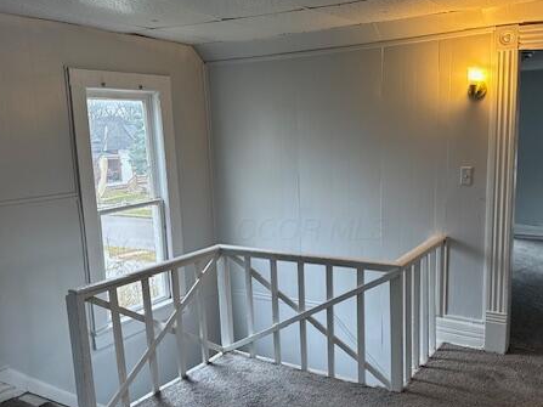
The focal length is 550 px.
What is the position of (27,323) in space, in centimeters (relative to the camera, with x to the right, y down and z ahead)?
(-142, 71, 329)

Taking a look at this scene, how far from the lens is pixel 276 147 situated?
4.26 m

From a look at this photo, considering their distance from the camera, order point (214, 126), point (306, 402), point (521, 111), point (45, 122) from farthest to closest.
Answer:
point (521, 111)
point (214, 126)
point (45, 122)
point (306, 402)

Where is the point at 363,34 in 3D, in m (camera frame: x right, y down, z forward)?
(0.61, -1.11, 3.65)

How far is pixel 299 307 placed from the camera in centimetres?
326

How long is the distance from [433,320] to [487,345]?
0.38 metres

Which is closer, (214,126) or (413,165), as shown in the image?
(413,165)

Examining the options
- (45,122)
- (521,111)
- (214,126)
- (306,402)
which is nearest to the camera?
(306,402)

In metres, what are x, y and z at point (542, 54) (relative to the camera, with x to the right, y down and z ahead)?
(3.17, -1.75, 6.30)

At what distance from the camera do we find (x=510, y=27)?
310cm

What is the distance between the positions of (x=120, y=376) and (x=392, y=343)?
142 centimetres

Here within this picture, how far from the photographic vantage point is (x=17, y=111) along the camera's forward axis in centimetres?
325

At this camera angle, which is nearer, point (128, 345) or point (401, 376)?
point (401, 376)

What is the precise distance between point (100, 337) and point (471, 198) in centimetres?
260

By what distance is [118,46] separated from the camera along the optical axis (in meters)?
3.81

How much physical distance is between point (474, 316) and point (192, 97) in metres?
2.67

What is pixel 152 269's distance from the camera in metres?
2.98

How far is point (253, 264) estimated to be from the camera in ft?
14.6

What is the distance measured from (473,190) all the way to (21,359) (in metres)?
2.89

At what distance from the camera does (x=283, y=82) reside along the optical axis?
4.14 metres

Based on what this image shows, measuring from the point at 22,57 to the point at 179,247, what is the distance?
1.72 m

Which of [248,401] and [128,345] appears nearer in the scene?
[248,401]

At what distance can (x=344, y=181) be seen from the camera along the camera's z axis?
156 inches
